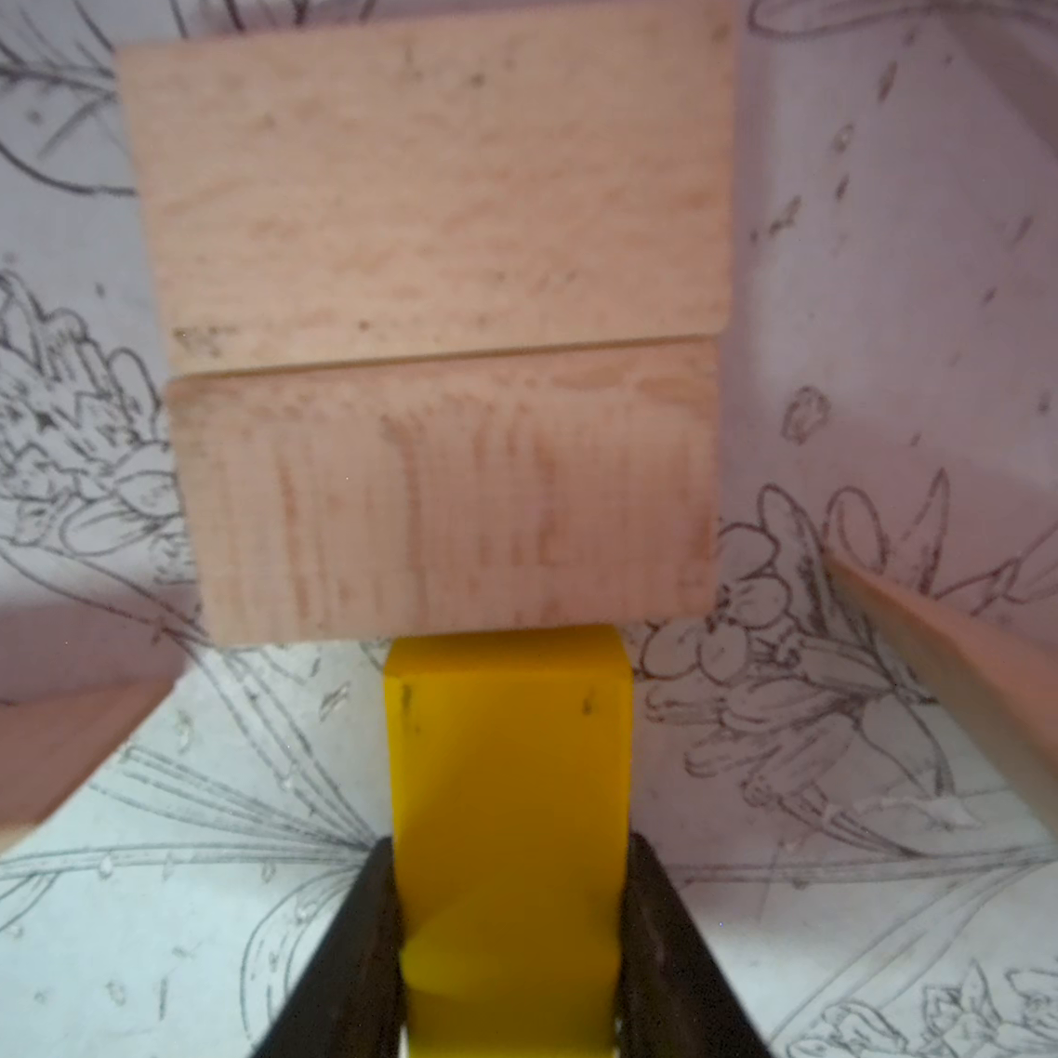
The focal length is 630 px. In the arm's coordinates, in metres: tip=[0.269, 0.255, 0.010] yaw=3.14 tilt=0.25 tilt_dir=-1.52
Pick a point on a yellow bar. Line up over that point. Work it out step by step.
Yellow bar: at (507, 742)
Spot straight below the gripper: (513, 874)
Error right in the image ≈ -0.001 m
Error up in the image ≈ 0.028 m
Image right, in the arm's axes = (cos(yaw), sin(yaw)) = (cos(3.14), sin(3.14)) = (-1.000, 0.002)
Image up, in the arm's axes = (-sin(yaw), cos(yaw)) = (-0.002, -1.000)
Move = error right · image right + error up · image up = -0.001 · (-1.000, 0.002) + 0.028 · (-0.002, -1.000) = (0.001, -0.028) m
New position = tip + move = (0.269, 0.255) + (0.001, -0.028) = (0.270, 0.227) m
Length of the move = √(0.001² + (-0.028)²) = 0.028 m
Lined up before moving (within 0.02 m)? 0.028 ≥ 0.02, so no
